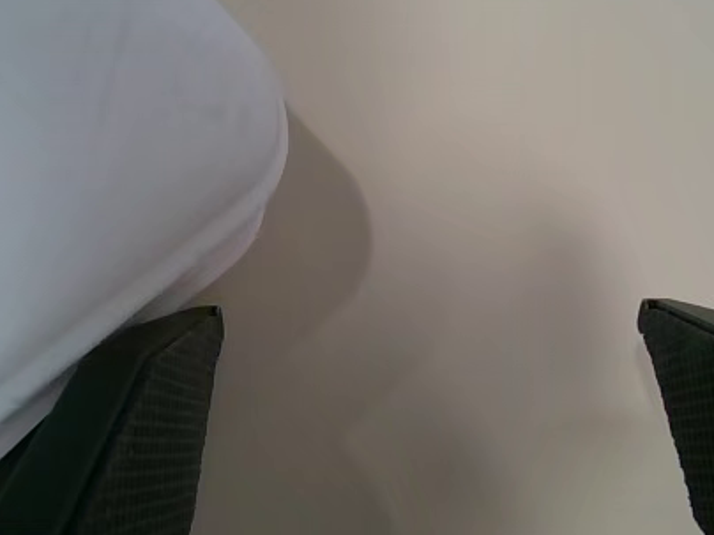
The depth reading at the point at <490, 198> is 122 mm.
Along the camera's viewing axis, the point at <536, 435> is 110 mm out.
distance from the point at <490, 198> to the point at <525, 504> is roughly 51 mm
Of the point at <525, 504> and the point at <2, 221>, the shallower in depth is the point at <2, 221>.
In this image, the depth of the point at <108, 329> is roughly 78 mm.
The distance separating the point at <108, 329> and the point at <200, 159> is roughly 22 mm.
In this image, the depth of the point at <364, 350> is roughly 109 mm.
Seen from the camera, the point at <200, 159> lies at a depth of 82 mm.
